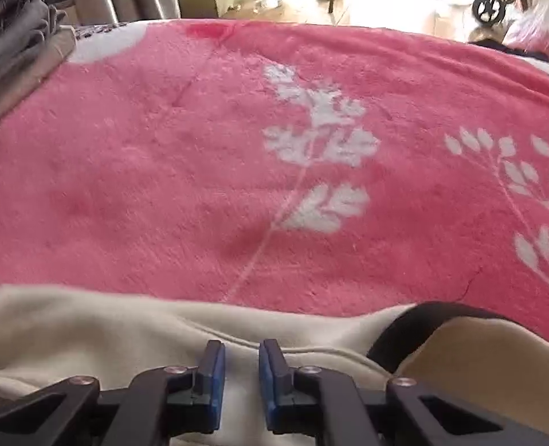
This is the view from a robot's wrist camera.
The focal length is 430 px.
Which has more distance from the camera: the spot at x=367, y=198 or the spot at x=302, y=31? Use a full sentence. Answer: Ranking the spot at x=302, y=31 and the spot at x=367, y=198 by depth, the farther comes out as the spot at x=302, y=31.
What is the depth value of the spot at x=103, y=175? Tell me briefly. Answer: The depth at the spot at x=103, y=175 is 29.2 cm.
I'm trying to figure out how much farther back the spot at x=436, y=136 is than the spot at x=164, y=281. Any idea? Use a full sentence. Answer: Relative to the camera, the spot at x=436, y=136 is deeper than the spot at x=164, y=281 by 5.9 cm.
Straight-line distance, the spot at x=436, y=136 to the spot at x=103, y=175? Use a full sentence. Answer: distance from the spot at x=436, y=136 to the spot at x=103, y=175 is roughly 23.8 cm
